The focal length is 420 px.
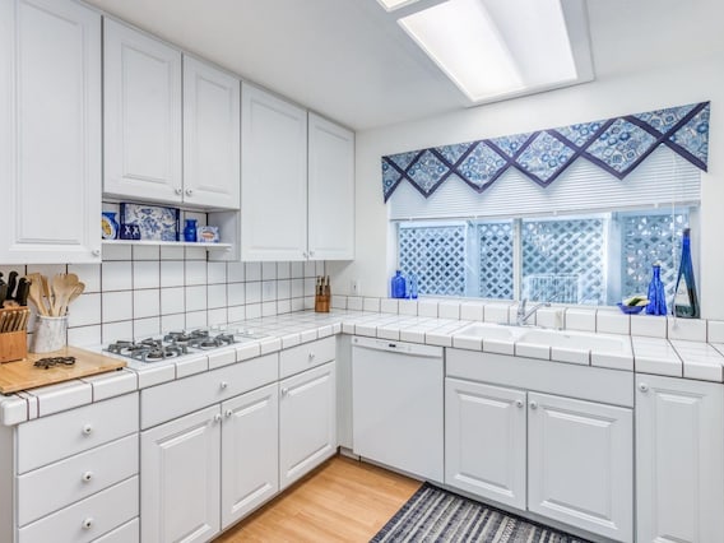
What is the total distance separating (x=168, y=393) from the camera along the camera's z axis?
160 cm

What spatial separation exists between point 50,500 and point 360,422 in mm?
1614

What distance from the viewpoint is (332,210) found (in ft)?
9.87

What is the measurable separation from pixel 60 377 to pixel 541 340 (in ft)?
7.56

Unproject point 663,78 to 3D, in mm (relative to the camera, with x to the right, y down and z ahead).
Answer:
(1550, -994, 2214)

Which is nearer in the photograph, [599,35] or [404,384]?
[599,35]

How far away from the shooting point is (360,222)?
3244mm

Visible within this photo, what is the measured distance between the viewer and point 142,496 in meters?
1.52

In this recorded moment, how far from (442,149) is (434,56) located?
869mm

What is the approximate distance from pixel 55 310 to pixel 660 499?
2.60m

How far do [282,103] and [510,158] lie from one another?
1444mm

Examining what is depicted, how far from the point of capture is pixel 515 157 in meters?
2.60

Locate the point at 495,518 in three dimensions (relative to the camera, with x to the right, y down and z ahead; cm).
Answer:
(66, 123, 211)

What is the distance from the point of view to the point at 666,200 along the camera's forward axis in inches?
87.8

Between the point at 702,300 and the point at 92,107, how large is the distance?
2921 millimetres

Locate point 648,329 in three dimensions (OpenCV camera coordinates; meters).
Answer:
(1.48, 0.30, 2.23)

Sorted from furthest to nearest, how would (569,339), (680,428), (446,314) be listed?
(446,314) > (569,339) > (680,428)

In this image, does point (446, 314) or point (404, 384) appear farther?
point (446, 314)

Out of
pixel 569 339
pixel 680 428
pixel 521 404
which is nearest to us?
pixel 680 428

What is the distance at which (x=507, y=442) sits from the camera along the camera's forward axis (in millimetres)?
2082

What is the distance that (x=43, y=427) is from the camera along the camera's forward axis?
4.05ft

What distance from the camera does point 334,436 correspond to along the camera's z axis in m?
2.59

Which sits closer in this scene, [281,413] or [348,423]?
[281,413]
